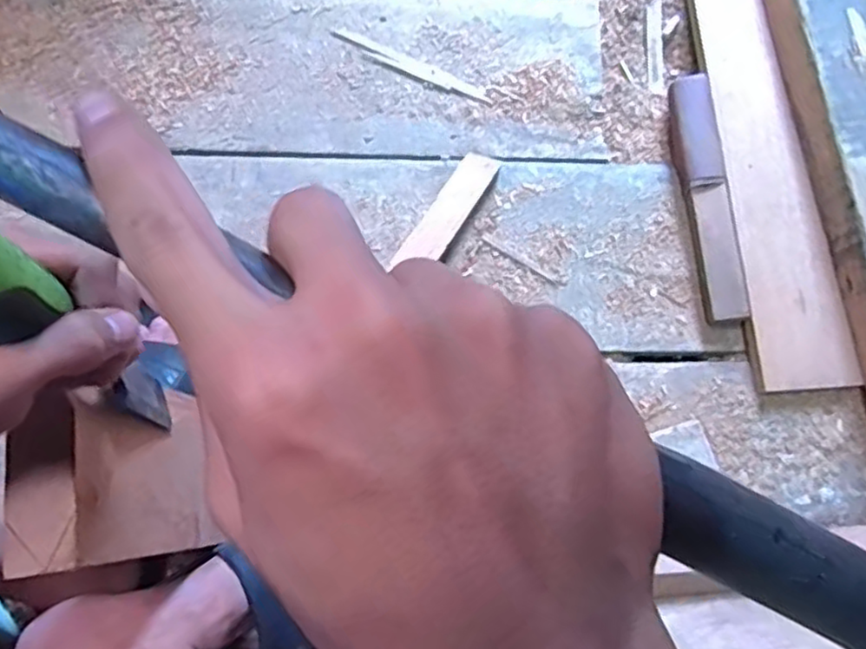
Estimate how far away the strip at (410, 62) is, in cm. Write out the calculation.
Endpoints: (331, 32), (491, 100)
Physical size ≈ 16.8 cm
Size in pixels = √((491 − 331)² + (100 − 32)²) = 174 px
Focal length ≈ 680 px
Distance from the camera = focal length × physical size / size in pixels = 680 × 16.8 / 174 = 65.7 cm
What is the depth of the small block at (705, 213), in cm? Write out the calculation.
Endpoints: (683, 76), (730, 323)
Physical size ≈ 23.3 cm
Size in pixels = √((730 − 683)² + (323 − 76)²) = 251 px
Distance from the camera = focal length × physical size / size in pixels = 680 × 23.3 / 251 = 63.1 cm
